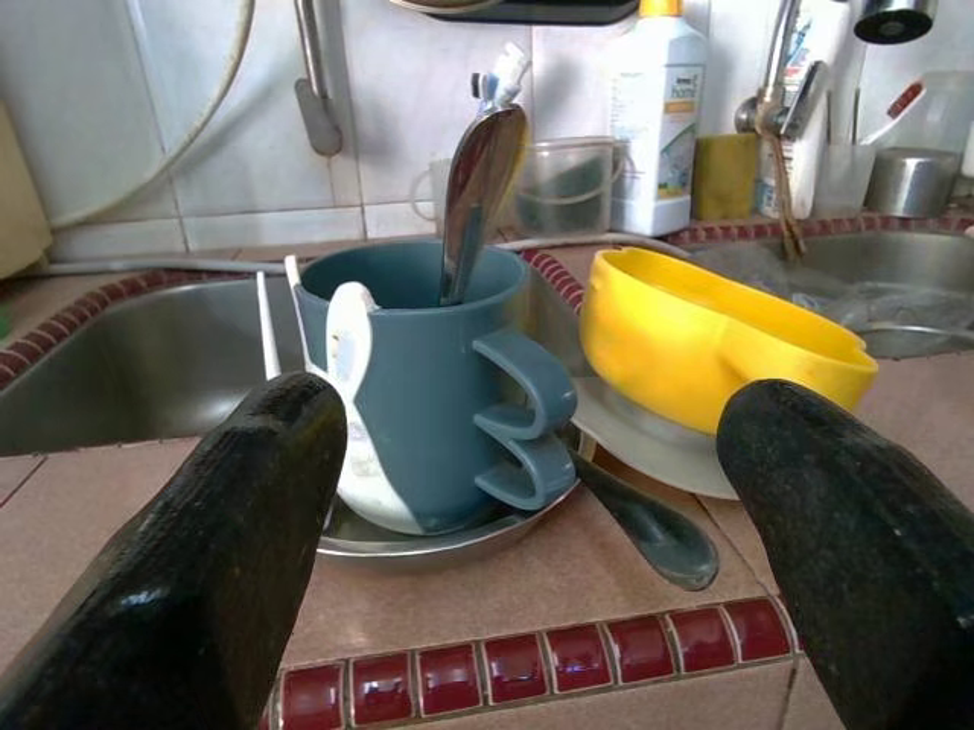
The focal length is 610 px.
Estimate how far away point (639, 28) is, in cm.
57.3
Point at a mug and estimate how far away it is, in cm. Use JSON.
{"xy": [461, 444], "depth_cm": 19.9}
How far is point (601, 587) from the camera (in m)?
0.206
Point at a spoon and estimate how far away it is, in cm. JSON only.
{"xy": [674, 546], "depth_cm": 16.3}
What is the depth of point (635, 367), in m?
0.225
